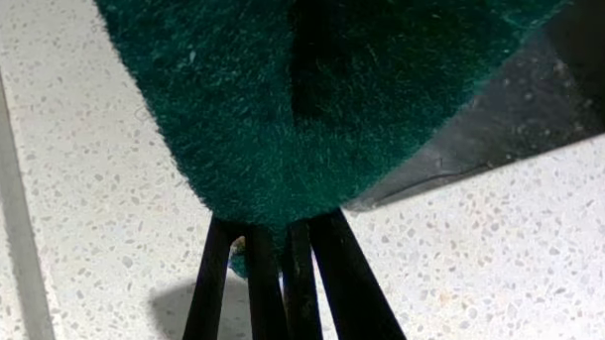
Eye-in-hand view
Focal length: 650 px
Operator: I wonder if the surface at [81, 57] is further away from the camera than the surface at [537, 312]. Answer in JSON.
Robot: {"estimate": true}
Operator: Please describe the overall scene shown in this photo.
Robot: A gripper with black fingers is pinching a dark green, fuzzy piece of fabric above a pale, speckled surface. A dark, flat object with a straight edge lies partly hidden behind the fabric on the right. A grey strip runs along the left edge of the view.
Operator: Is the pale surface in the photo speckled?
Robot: Yes, it is speckled.
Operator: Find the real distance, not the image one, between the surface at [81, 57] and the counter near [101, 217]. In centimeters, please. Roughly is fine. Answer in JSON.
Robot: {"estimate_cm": 10}
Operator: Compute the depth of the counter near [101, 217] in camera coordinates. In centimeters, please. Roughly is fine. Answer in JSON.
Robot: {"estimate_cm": 33}
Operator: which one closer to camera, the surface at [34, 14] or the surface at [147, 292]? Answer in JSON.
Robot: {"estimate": "surface at [147, 292]"}
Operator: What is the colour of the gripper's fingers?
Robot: The gripper's fingers are black.
